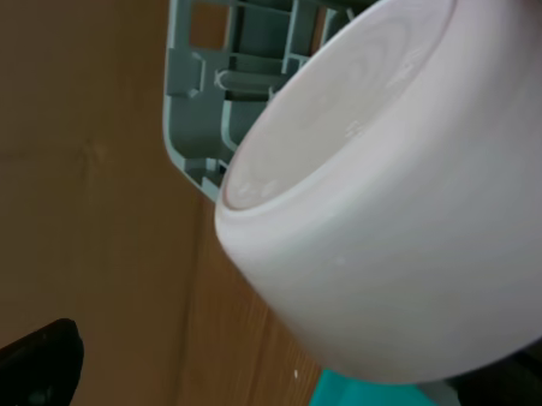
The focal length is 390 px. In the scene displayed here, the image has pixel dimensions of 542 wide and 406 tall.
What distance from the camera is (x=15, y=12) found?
0.29m

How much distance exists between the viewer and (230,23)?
0.25 m

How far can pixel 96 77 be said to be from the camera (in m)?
0.34

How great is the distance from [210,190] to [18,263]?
27.6 centimetres

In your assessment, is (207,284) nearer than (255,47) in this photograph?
No

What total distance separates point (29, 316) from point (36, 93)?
0.774 ft

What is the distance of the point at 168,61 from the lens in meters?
0.24

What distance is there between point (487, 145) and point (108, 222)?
0.40 metres

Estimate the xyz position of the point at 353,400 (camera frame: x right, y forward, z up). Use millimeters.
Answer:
(59, 275, -140)

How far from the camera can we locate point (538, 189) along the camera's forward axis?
71 mm

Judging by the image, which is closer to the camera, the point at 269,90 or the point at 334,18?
the point at 334,18

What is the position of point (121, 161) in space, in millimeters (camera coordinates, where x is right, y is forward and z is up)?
(-148, 387, 41)

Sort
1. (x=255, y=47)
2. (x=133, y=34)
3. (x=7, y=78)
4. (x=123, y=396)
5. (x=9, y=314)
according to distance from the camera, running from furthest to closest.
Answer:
(x=123, y=396), (x=9, y=314), (x=133, y=34), (x=7, y=78), (x=255, y=47)

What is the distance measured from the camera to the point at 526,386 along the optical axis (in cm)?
7.0

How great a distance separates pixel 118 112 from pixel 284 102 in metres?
0.28

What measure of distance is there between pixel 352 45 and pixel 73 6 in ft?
0.92

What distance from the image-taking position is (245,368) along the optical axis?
0.41 metres

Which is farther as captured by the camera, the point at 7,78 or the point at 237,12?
the point at 7,78

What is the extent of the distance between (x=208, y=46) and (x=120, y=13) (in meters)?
0.13

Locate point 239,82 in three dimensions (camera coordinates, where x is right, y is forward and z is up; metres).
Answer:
(-0.021, 0.266, 0.082)

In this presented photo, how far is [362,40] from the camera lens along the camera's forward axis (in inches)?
4.62

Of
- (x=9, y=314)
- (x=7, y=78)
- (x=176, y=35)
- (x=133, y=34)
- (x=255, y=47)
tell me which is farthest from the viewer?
(x=9, y=314)

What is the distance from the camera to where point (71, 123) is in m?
0.34
